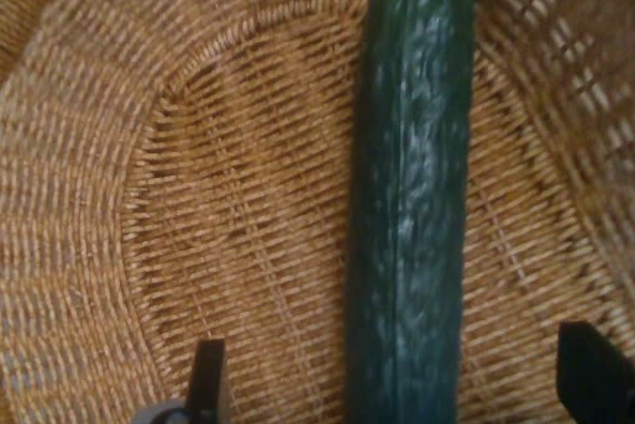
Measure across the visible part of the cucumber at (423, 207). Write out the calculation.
Physical size ≈ 3.7 cm
Edge pixels: (350, 204), (466, 209)
Size in the image = √((466 − 350)² + (209 − 204)²) = 116 px
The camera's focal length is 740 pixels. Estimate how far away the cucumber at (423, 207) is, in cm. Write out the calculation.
Depth = focal length × physical size ÷ size in the image = 740 × 3.7 ÷ 116 = 23.6 cm
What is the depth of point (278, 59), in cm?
29.3
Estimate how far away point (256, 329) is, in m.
0.291
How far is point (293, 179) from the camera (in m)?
0.290
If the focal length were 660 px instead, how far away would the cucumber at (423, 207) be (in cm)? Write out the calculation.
Depth = focal length × physical size ÷ size in the image = 660 × 3.7 ÷ 116 = 21.1 cm
